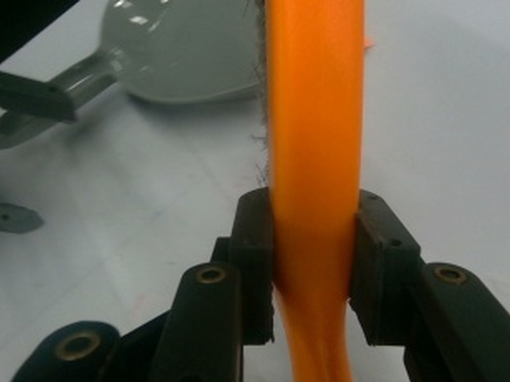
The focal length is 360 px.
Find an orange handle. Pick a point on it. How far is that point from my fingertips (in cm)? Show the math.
Where the fingertips would meet: at (304, 219), depth ≈ 11.2 cm
Orange handle: at (313, 27), depth ≈ 8.0 cm
Ahead = object depth - fingertip depth = 8.0 - 11.2 = -3.2 cm
Right of the fingertips ≈ 0.0 cm
Down from the fingertips ≈ -4.5 cm
Distance = √(ahead² + right² + down²) = √((-3.2)² + 0.0² + (-4.5)²) = 5.5 cm
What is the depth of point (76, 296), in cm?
22.8
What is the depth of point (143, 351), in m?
0.07
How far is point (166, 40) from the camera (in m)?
0.28
